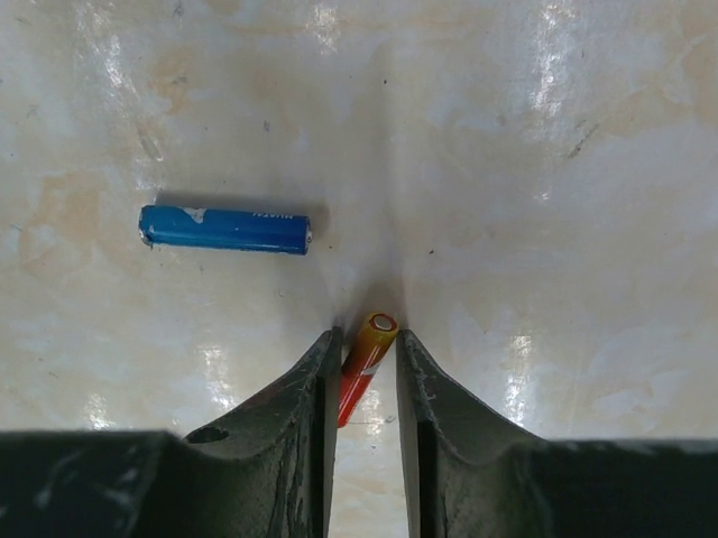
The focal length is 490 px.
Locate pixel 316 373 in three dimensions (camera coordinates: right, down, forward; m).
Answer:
(-0.009, 0.023, 0.105)

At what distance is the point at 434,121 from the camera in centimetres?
11.6

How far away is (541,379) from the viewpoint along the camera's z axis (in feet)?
0.509

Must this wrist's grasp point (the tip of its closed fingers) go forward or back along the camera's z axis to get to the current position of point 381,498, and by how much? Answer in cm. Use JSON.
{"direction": "forward", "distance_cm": 4.3}

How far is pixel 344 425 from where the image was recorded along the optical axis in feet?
0.562

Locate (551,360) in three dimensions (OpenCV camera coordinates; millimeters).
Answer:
(61, 29, 151)

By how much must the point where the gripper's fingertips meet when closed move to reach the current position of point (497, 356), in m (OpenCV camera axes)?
(0.041, 0.006, 0.003)

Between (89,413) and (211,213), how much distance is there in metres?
0.099

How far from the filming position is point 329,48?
0.109 m

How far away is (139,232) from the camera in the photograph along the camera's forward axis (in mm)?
128

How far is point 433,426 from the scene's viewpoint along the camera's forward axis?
0.078 meters

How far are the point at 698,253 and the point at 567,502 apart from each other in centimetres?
12.8

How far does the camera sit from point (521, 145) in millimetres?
117

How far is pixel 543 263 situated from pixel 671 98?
50mm

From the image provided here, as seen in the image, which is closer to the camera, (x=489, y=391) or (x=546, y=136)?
(x=546, y=136)

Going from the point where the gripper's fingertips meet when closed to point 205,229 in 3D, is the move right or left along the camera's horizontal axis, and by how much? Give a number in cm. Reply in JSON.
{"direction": "left", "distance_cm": 4.2}

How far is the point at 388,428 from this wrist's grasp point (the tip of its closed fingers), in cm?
4.2

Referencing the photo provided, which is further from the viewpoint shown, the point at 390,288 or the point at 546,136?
the point at 390,288

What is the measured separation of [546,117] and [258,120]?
69 millimetres

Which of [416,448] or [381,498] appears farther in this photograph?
[381,498]

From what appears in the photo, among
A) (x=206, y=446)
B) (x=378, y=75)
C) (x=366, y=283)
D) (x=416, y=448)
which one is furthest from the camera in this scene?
(x=366, y=283)

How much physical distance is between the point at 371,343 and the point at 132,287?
0.072m

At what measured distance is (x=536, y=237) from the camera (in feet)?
0.425

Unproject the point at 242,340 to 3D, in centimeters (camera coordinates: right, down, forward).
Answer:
(-3.6, 2.2, 15.3)

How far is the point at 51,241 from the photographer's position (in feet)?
0.455

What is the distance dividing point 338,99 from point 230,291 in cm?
6.4

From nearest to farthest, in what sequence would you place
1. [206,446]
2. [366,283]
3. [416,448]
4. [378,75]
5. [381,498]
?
[206,446]
[416,448]
[378,75]
[366,283]
[381,498]
